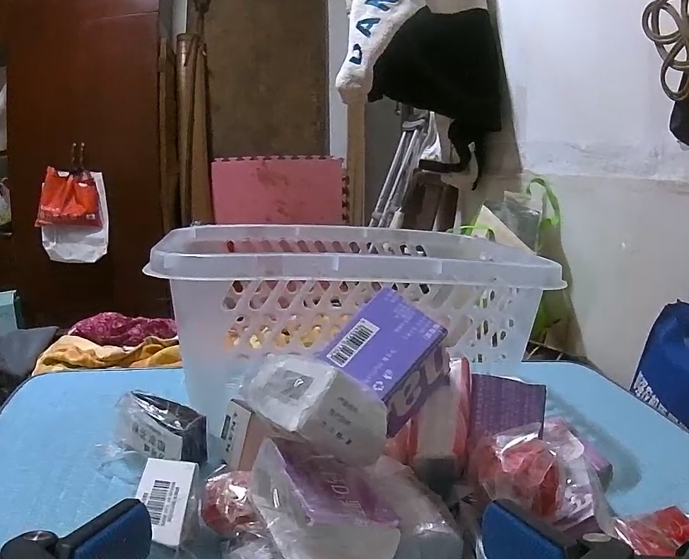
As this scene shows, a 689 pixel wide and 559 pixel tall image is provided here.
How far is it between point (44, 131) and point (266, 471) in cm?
252.0

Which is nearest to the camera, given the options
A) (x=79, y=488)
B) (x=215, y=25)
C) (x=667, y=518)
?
(x=667, y=518)

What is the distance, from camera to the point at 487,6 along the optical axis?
1435 mm

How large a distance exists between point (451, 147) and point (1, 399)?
52.15 inches

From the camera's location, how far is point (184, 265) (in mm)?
298

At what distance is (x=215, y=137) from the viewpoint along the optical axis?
110.61 inches

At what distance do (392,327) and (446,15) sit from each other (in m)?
1.437

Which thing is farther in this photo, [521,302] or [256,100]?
[256,100]

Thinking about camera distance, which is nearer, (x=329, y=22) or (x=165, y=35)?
(x=165, y=35)

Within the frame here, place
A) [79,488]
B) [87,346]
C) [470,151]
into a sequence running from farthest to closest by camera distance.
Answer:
[470,151] → [87,346] → [79,488]

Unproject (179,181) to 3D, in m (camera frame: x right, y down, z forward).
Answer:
(-0.836, -0.532, 2.608)

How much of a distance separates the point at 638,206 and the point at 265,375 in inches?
37.64

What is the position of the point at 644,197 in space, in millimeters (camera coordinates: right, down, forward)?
(585, -186, 912)

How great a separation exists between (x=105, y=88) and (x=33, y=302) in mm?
1090

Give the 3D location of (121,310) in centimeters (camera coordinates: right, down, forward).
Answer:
(-106.4, 11.9, 237.9)

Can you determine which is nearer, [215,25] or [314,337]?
[314,337]

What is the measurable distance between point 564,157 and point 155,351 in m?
1.092

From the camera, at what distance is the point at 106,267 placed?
7.651ft

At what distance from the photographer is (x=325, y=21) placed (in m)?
2.822

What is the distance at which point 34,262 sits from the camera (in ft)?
7.364

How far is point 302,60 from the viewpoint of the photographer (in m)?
2.847

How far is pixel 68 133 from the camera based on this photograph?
218.4 centimetres

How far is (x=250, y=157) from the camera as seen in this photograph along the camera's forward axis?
2.884m
